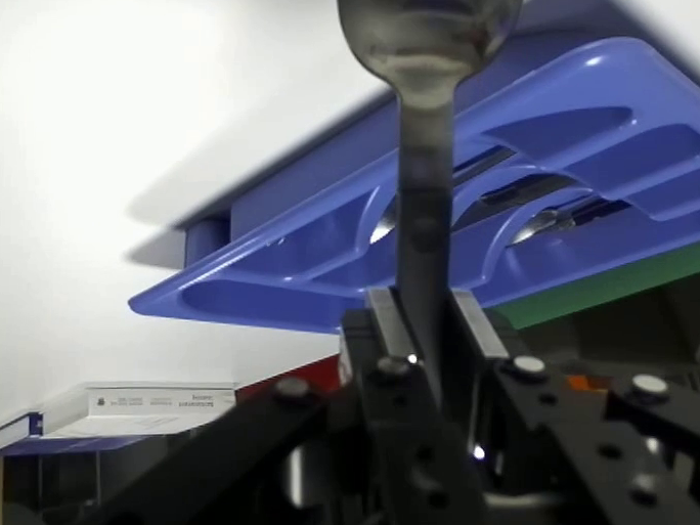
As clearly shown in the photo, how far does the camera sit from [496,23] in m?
0.150

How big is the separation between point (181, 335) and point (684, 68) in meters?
0.513

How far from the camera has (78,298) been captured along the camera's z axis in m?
0.552

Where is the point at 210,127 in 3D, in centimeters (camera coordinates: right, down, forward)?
(-7.0, -6.7, 34.2)

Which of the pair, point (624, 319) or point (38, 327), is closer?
point (38, 327)

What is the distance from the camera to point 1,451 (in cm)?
111.7

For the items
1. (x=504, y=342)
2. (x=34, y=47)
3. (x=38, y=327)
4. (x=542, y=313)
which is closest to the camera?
(x=504, y=342)

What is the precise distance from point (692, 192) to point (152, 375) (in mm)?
652

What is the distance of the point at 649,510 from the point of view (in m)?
0.087

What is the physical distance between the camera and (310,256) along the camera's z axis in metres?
0.431

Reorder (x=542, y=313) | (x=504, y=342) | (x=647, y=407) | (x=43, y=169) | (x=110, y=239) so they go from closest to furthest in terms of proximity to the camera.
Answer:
(x=647, y=407)
(x=504, y=342)
(x=43, y=169)
(x=110, y=239)
(x=542, y=313)

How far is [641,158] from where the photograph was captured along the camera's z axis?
14.60 inches

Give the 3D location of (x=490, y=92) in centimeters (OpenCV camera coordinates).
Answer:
(5.5, -6.7, 28.3)

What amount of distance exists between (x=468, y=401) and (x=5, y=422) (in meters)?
1.072

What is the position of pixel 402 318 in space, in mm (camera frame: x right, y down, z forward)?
(11, 12, 147)

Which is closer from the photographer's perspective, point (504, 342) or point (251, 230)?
point (504, 342)

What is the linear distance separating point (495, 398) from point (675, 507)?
0.041m

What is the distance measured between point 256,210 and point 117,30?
0.477 ft

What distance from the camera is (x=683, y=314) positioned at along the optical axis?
6.738 ft

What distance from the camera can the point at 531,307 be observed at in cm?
74.8

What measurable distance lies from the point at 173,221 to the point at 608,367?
1.636 m

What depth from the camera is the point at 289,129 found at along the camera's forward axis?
0.356 m

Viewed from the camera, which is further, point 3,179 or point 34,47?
point 3,179
